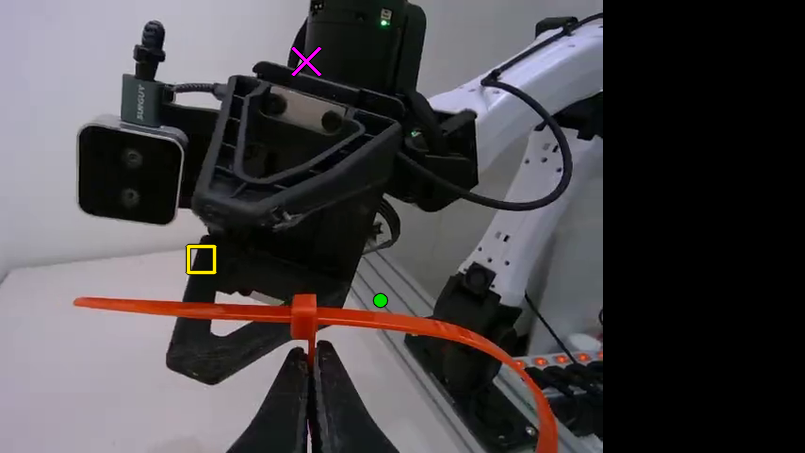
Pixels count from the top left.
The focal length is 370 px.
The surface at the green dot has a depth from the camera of 67.4 centimeters.
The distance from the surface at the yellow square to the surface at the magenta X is 13.6 centimeters.
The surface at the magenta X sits 21.5 centimeters from the camera.
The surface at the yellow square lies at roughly 14.9 centimeters from the camera.
